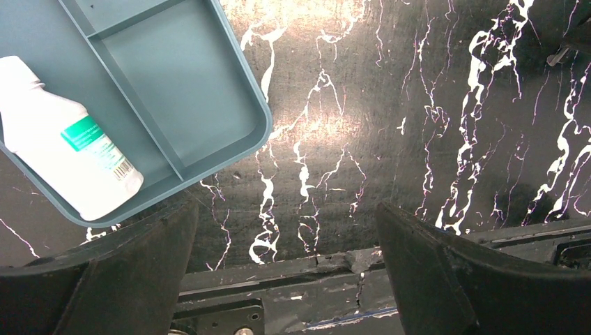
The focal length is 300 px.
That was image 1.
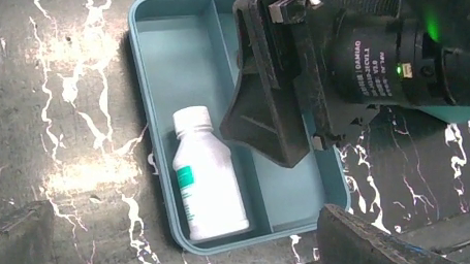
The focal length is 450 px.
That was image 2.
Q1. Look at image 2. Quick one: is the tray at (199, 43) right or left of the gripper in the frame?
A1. Right

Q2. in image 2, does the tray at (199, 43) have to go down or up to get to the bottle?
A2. Down

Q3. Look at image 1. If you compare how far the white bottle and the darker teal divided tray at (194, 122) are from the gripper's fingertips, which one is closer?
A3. The darker teal divided tray

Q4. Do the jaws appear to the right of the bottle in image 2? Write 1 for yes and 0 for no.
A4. 0

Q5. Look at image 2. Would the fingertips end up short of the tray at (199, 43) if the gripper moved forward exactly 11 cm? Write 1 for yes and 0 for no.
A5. 1

